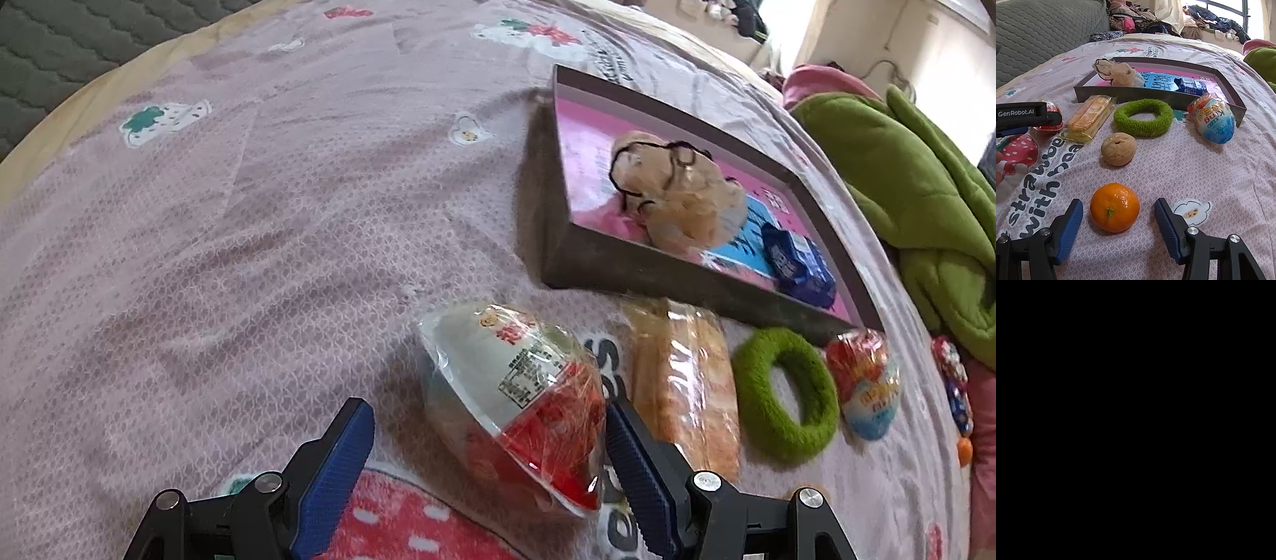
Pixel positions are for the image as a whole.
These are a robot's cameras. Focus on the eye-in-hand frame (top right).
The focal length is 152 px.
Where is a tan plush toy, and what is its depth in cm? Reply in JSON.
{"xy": [1118, 71], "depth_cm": 22.5}
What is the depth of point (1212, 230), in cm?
9.9
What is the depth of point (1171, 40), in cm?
84.1
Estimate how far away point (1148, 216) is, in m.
0.117
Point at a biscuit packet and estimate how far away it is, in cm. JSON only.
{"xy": [1091, 115], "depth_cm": 18.5}
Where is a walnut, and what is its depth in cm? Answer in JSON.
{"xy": [1118, 149], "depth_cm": 13.8}
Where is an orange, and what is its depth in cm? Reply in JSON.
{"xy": [1114, 207], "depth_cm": 10.2}
